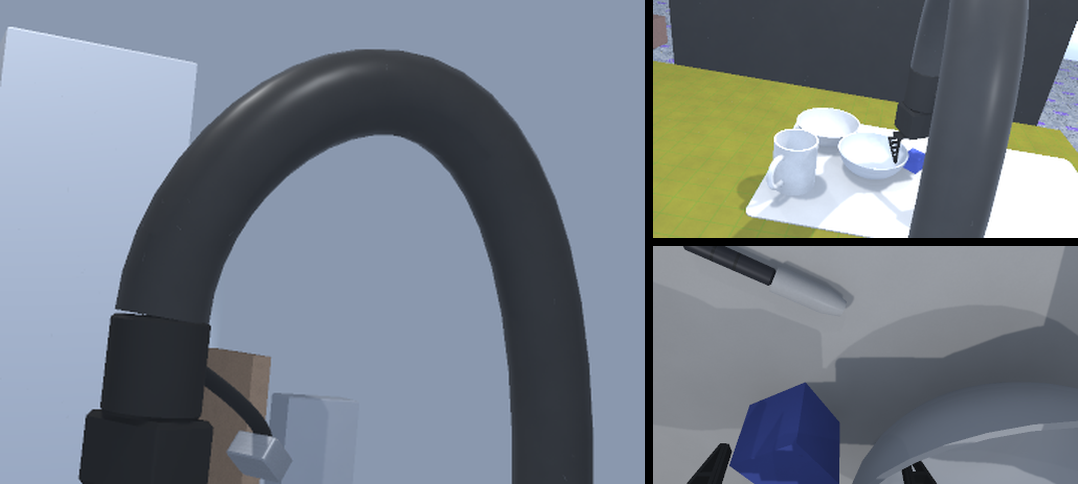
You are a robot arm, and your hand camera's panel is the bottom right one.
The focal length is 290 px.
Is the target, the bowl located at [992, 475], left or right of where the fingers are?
right
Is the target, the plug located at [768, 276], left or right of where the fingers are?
left
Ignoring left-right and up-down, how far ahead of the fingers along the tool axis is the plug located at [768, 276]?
roughly 1.8 cm
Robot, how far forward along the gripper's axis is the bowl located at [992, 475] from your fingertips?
roughly 1.6 cm
